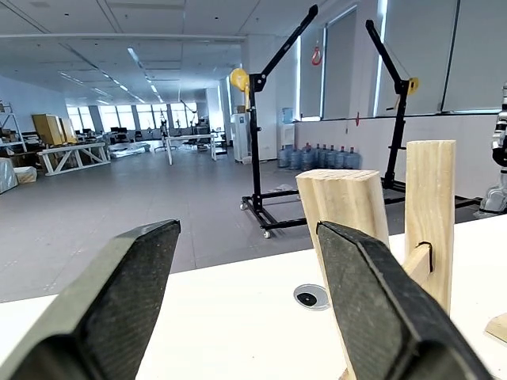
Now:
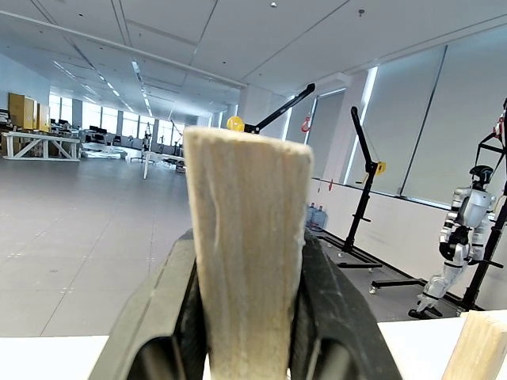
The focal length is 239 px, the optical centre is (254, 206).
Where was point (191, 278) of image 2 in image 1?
on the gripper
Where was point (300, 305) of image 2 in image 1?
on the gripper
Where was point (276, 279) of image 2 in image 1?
out of view
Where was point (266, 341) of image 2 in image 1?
out of view
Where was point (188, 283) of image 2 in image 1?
on the gripper
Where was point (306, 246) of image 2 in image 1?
on the gripper
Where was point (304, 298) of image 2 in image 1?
on the gripper
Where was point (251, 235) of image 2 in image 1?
out of view
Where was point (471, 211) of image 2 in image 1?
out of view
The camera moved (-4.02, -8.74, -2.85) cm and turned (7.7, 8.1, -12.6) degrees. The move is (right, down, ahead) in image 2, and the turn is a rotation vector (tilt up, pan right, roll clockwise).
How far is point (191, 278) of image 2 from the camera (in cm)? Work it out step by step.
Same point in image 1: it moves with the camera, so can't triangulate
Depth ≈ 6.3 cm
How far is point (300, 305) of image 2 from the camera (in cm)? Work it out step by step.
Same point in image 1: it moves with the camera, so can't triangulate
Depth ≈ 6.1 cm
